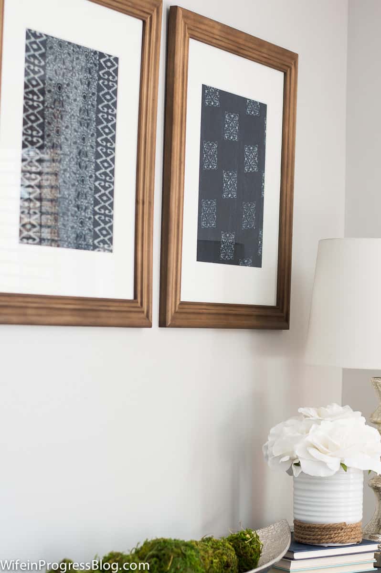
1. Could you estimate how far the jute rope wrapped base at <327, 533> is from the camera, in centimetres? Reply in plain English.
From the lens, the jute rope wrapped base at <327, 533> is about 154.7cm away.
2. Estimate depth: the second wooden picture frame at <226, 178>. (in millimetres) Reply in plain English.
The second wooden picture frame at <226, 178> is at a depth of 1648mm.
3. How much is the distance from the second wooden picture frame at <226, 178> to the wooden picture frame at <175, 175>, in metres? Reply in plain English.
The distance from the second wooden picture frame at <226, 178> to the wooden picture frame at <175, 175> is 0.111m.
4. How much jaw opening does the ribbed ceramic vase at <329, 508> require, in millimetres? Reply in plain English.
Side to side, the width of the ribbed ceramic vase at <329, 508> is about 116mm.
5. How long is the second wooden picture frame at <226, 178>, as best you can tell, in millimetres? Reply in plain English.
The longest measurement of the second wooden picture frame at <226, 178> is around 471mm.
